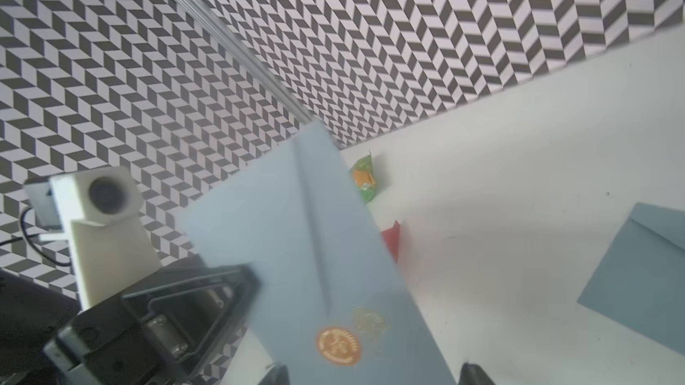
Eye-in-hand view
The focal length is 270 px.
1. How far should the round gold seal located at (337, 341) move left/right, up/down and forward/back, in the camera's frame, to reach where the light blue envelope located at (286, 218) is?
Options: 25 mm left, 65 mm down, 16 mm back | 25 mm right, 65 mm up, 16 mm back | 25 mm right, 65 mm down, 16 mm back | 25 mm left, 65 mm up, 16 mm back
25 mm left, 65 mm up, 16 mm back
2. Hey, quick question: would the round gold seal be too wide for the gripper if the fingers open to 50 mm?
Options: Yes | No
No
